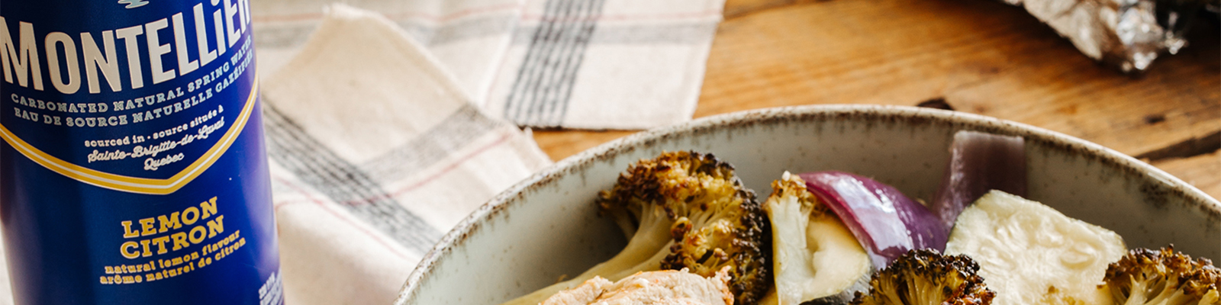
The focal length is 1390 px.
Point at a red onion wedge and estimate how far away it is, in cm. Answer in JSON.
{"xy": [878, 215], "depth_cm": 38.9}
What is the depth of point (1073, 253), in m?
0.381
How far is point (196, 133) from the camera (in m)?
0.337
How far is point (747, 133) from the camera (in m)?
0.433
